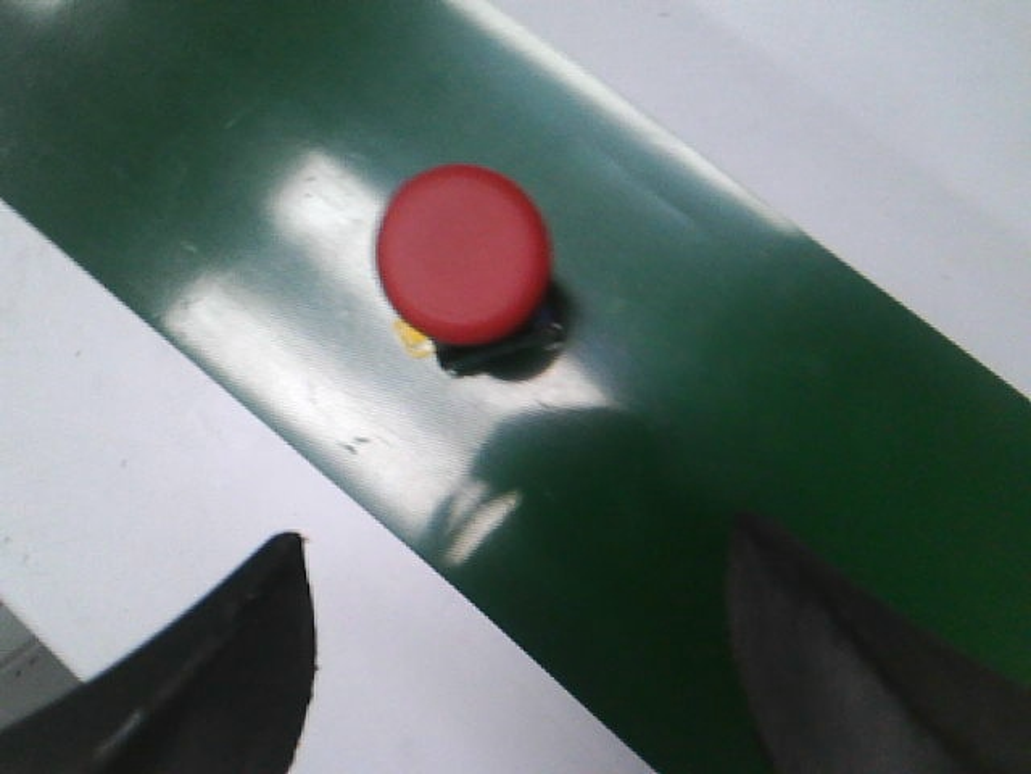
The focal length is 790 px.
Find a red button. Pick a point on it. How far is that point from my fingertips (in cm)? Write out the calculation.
Where the fingertips would meet: pixel (530, 586), depth ≈ 11.7 cm
Red button: pixel (463, 253), depth ≈ 17.3 cm
Forward = object depth − fingertip depth = 17.3 − 11.7 = 5.6 cm
Right of the fingertips ≈ -1.3 cm
Down from the fingertips ≈ -5.7 cm
Straight-line distance = √(forward² + right² + down²) = √(5.6² + (-1.3)² + (-5.7)²) = 8.1 cm
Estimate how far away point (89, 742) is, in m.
0.067
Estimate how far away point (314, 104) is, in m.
0.252
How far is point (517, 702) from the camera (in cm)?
29.8
